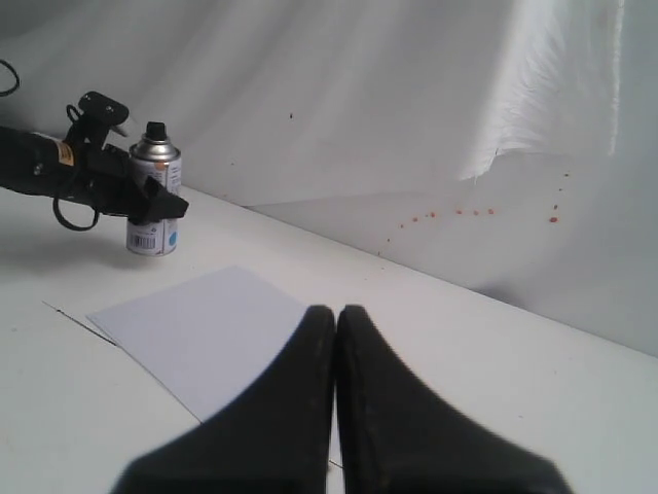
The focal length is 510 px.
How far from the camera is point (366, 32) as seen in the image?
2.231ft

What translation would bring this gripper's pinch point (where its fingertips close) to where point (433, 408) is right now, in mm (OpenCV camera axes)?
(13, -8, -47)

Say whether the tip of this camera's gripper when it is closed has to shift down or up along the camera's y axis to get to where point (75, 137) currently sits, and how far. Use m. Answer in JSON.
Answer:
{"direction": "up", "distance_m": 0.128}

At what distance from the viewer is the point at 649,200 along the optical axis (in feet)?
1.980

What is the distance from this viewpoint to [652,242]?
0.617 metres

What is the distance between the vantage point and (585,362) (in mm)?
621

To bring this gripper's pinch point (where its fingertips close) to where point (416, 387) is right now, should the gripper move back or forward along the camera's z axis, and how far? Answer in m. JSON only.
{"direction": "back", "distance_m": 0.040}

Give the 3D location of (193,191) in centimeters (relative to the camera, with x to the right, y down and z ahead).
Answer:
(-24.6, -6.2, 92.9)

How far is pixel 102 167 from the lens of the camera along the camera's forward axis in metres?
0.549

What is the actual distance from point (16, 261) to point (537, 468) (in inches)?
27.51

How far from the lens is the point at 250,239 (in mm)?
788

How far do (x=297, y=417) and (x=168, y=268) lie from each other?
2.076ft

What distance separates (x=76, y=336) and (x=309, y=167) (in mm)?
414

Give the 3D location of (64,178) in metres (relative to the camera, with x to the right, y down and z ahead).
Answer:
(-0.269, -0.048, 0.520)

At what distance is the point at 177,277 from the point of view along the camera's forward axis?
2.129 feet

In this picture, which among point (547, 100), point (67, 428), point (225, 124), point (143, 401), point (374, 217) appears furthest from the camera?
point (225, 124)

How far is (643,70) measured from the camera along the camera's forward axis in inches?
22.20

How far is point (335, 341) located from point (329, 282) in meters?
0.606

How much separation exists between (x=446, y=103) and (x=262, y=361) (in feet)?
1.288

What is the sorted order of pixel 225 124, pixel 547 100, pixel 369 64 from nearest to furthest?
pixel 547 100
pixel 369 64
pixel 225 124

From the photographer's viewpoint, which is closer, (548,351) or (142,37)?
(548,351)

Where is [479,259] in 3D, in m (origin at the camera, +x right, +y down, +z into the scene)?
(0.218, 0.049, 0.730)

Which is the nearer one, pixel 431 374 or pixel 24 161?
pixel 24 161

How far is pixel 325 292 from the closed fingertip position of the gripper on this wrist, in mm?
556

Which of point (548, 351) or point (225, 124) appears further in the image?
point (225, 124)

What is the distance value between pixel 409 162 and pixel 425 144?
35 millimetres

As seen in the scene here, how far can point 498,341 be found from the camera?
0.633 meters
